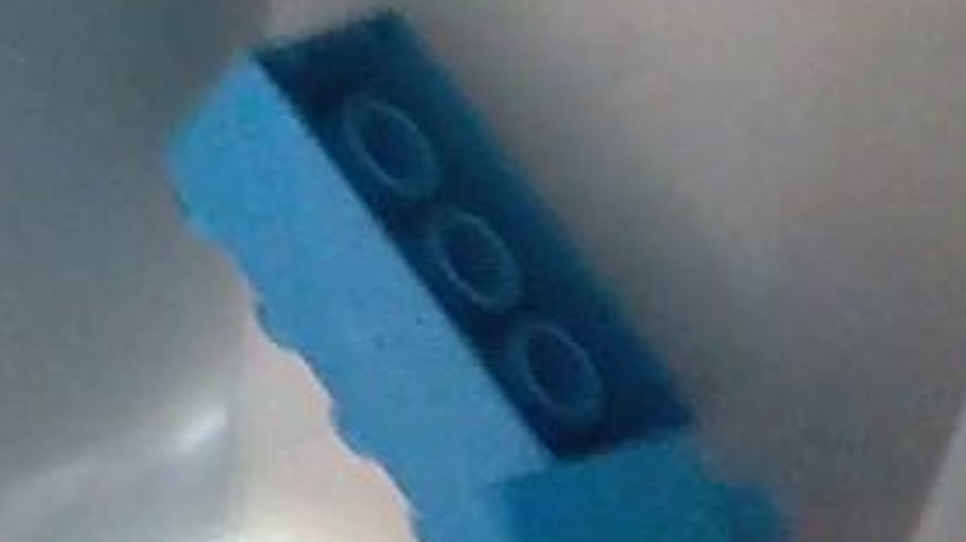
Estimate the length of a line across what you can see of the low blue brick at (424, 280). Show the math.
Physical size ≈ 3.3 cm
Endpoints: (314, 363), (532, 200)
Size in pixels = √((532 − 314)² + (363 − 200)²) = 272 px
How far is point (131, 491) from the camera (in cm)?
19.1
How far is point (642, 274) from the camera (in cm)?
16.3
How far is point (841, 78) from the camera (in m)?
0.142
